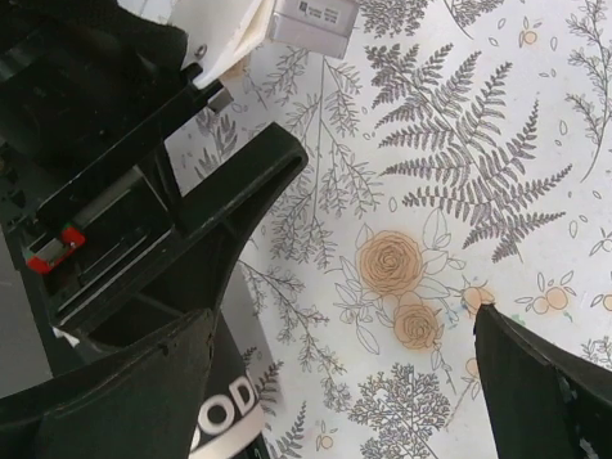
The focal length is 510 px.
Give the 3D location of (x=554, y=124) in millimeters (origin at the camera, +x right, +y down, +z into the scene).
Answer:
(146, -62, 288)

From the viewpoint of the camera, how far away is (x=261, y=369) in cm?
31.9

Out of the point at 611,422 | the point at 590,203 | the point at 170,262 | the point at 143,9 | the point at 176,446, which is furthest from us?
the point at 143,9

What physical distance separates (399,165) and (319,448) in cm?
18.1

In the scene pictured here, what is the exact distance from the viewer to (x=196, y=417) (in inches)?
5.24

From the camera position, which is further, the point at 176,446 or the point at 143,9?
the point at 143,9

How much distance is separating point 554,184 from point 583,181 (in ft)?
0.051

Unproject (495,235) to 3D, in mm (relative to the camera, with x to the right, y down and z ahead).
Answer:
(112, 4, 290)

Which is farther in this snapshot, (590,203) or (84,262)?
(590,203)

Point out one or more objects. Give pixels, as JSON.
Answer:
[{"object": "cup", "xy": [225, 421]}]

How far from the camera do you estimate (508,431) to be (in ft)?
0.370

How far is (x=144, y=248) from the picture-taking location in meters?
0.167

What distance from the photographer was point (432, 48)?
31.3 cm

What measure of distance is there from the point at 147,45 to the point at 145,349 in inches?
4.62

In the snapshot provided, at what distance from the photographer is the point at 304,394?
12.22 inches

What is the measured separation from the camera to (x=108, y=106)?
0.592 feet

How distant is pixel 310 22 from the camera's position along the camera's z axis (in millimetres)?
204

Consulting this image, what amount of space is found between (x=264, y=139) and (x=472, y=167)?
0.534 feet
